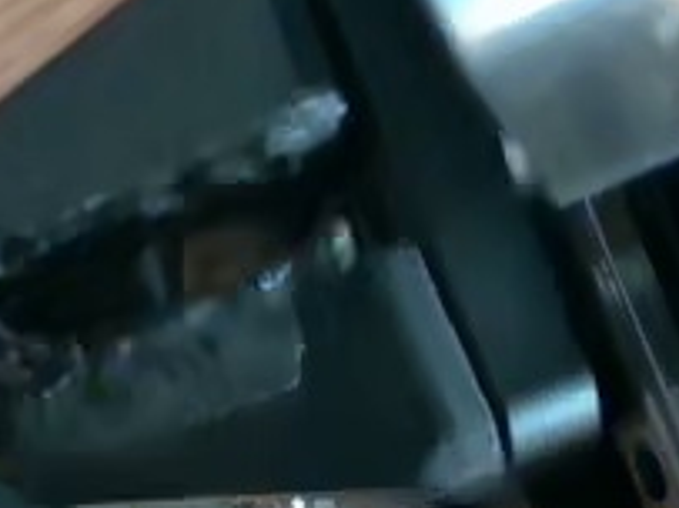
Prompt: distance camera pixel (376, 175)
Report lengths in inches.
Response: approximately 4 in

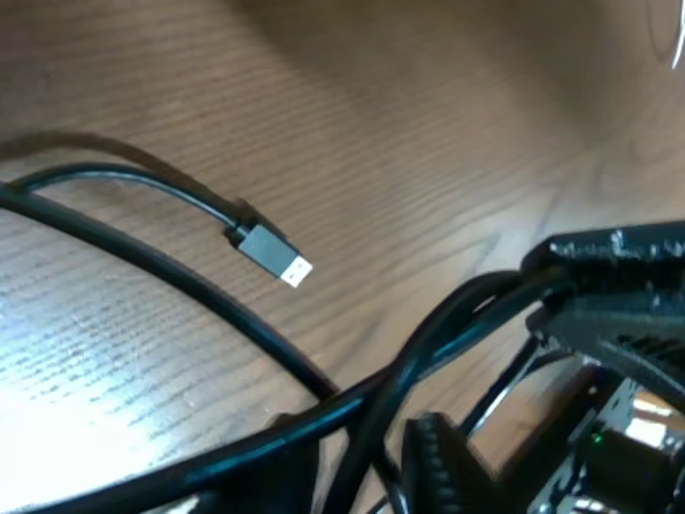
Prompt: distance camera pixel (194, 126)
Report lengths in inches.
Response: approximately 7 in

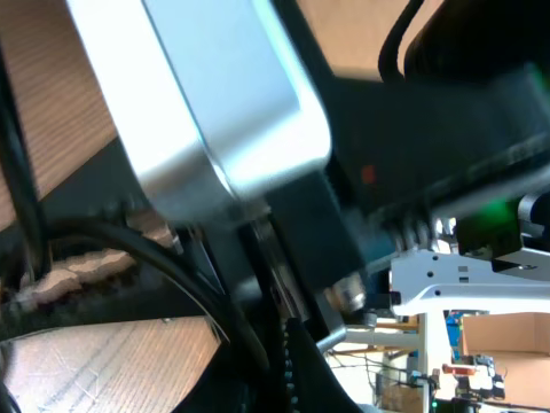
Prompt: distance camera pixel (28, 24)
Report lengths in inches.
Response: approximately 10 in

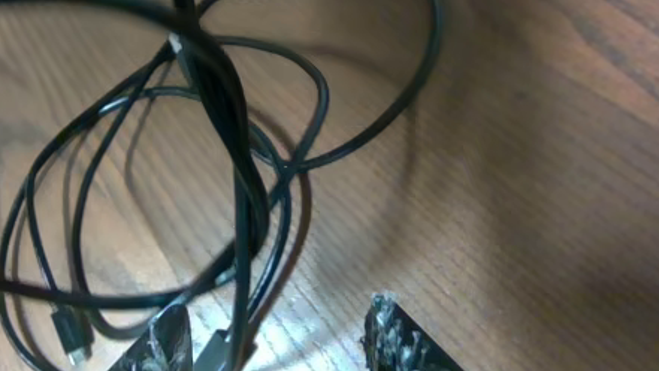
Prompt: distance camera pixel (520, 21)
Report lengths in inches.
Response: approximately 8 in

